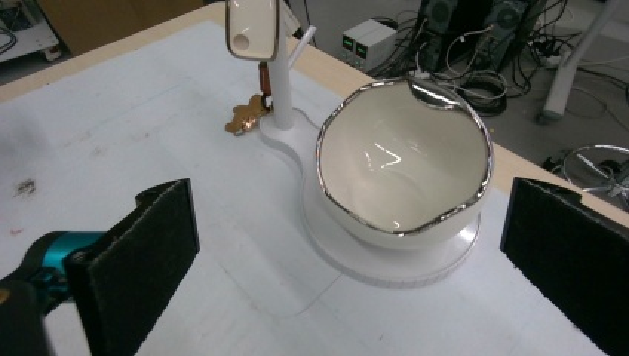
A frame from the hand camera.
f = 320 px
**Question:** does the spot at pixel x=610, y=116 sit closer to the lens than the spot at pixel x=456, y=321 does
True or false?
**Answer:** false

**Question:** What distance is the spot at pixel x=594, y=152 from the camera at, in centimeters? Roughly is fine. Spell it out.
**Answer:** one hundred sixteen centimetres

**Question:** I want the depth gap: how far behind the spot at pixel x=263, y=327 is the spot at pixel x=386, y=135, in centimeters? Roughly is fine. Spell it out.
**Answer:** four centimetres

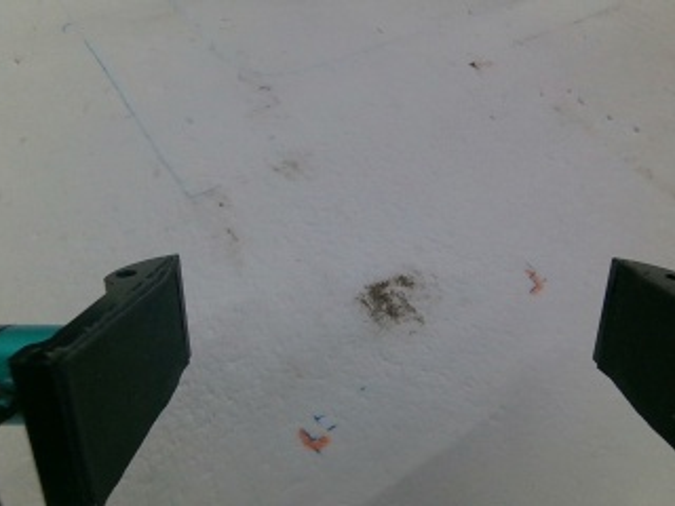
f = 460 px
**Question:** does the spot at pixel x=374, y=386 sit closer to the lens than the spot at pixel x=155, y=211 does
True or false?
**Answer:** true

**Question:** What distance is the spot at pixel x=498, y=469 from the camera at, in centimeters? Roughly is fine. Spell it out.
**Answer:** thirteen centimetres

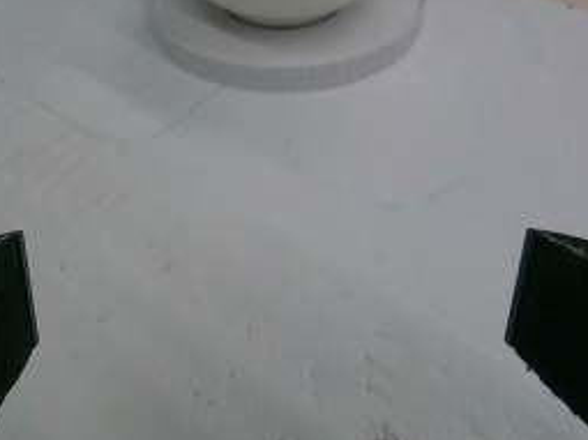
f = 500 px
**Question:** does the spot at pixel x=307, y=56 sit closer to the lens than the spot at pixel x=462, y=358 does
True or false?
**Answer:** false

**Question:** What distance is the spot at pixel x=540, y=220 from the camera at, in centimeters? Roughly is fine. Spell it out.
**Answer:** twenty-two centimetres

